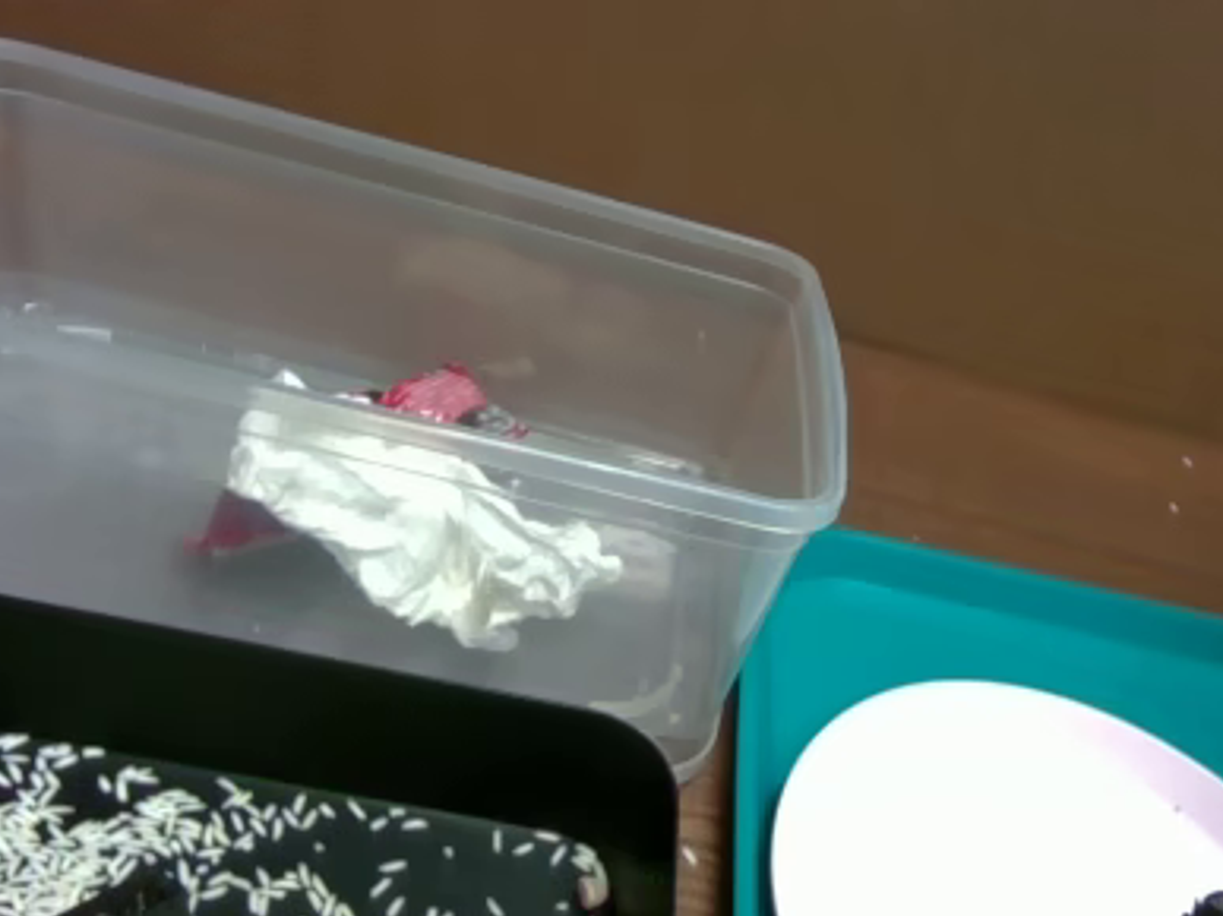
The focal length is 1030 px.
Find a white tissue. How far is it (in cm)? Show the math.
Position in the image: (469, 566)
Endpoints: (240, 437), (572, 612)
Apparent size = √((572 - 240)² + (612 - 437)²) = 375 px
True size ≈ 9.3 cm
Depth = focal length · true size / apparent size = 1030 · 9.3 / 375 = 25.5 cm
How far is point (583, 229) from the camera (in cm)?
38.3
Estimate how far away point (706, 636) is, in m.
0.282
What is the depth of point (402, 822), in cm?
27.4
